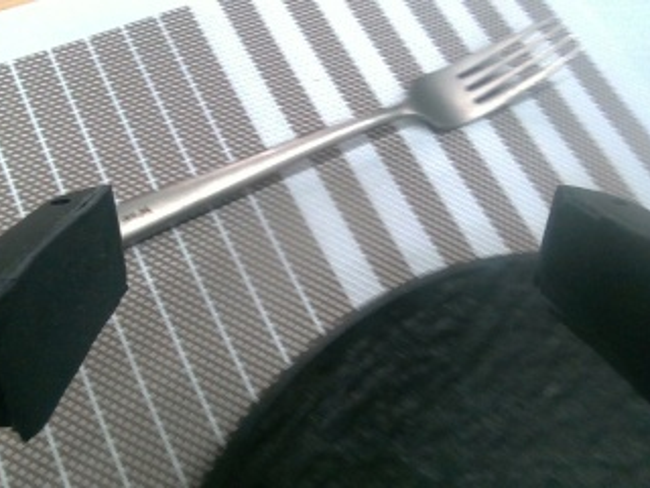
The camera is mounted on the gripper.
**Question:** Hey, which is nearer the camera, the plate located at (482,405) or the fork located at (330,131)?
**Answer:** the plate

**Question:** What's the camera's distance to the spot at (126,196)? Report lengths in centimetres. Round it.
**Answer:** 13 centimetres

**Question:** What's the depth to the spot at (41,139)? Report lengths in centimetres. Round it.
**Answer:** 13 centimetres

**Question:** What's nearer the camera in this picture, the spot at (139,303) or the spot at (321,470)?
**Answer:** the spot at (321,470)

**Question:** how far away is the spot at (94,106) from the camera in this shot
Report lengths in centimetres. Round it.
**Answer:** 14 centimetres

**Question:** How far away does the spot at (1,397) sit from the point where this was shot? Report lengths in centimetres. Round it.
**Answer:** 6 centimetres

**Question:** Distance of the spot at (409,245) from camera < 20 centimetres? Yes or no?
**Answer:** yes

